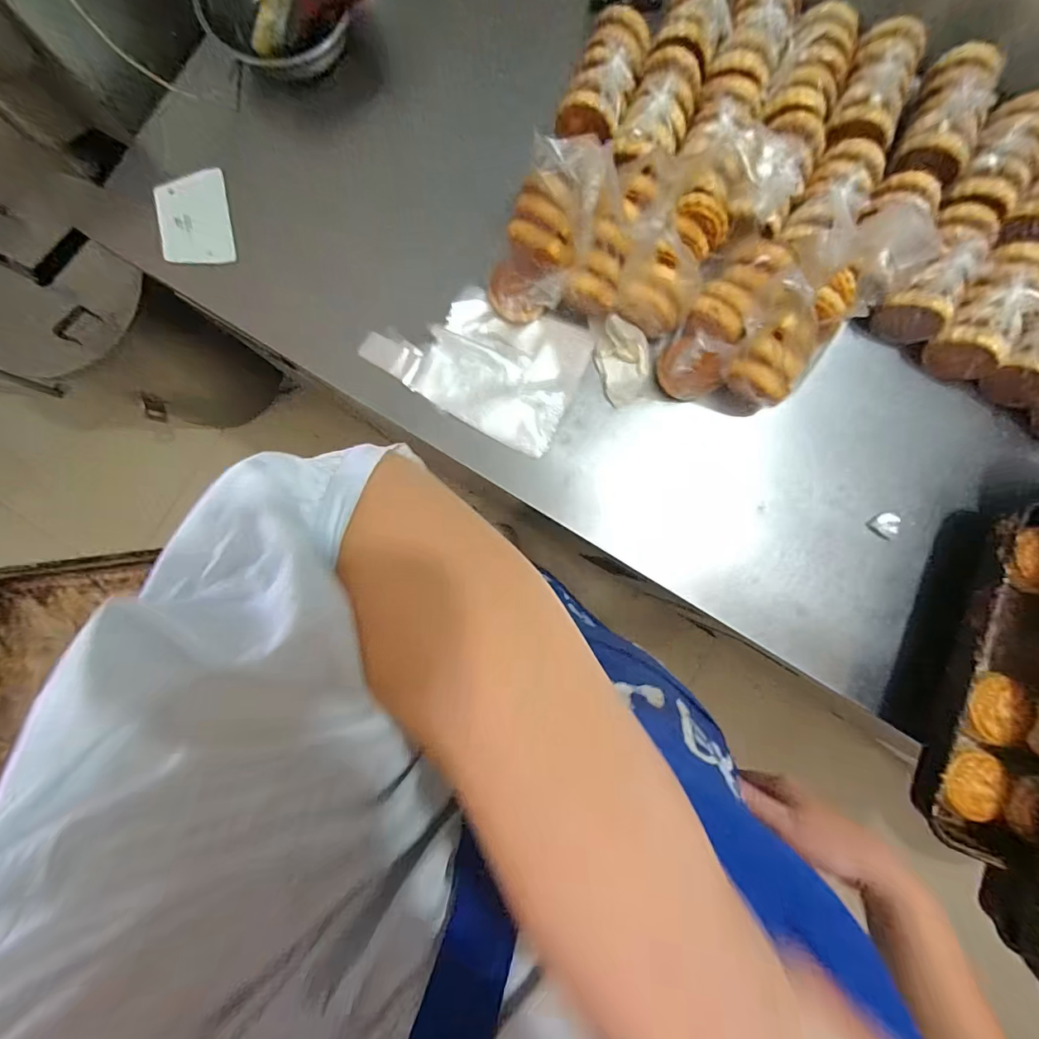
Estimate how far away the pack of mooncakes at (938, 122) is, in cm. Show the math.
Edge pixels: (978, 41), (925, 172)
Physical size ~ 17.7 cm
Apparent size = sqrt((978 - 925)**2 + (172 - 41)**2) = 141 px
Focal length ~ 460 px
Distance from the camera = focal length * physical size / apparent size = 460 * 17.7 / 141 = 57.7 cm
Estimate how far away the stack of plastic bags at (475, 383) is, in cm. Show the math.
Edge pixels: (366, 336), (557, 428)
Physical size ~ 27.5 cm
Apparent size = sqrt((557 - 366)**2 + (428 - 336)**2) = 212 px
Distance from the camera = focal length * physical size / apparent size = 460 * 27.5 / 212 = 59.7 cm
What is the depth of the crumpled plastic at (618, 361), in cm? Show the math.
Edge pixels: (609, 315), (636, 400)
Physical size ~ 11.6 cm
Apparent size = sqrt((636 - 609)**2 + (400 - 315)**2) = 89 px
Distance from the camera = focal length * physical size / apparent size = 460 * 11.6 / 89 = 60.0 cm
